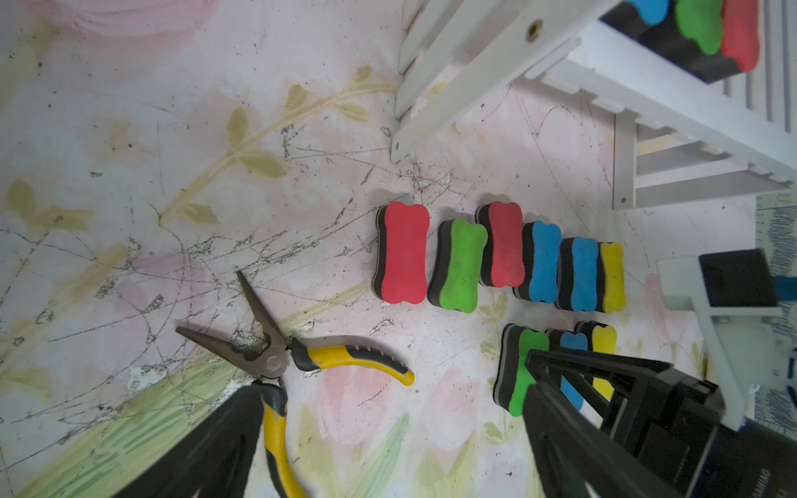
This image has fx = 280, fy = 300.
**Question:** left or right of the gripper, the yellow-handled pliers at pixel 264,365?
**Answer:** The yellow-handled pliers at pixel 264,365? left.

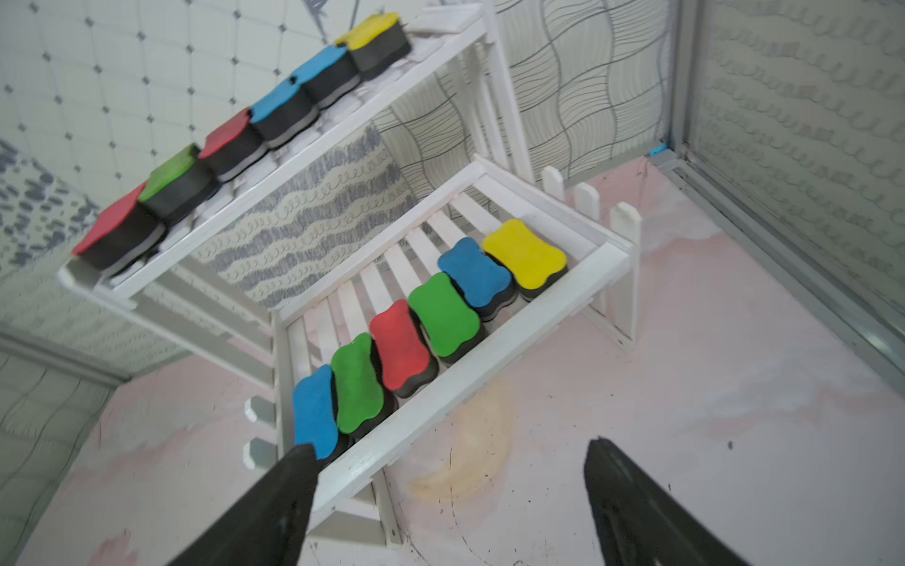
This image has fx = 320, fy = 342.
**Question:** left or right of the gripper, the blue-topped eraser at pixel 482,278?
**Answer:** The blue-topped eraser at pixel 482,278? right.

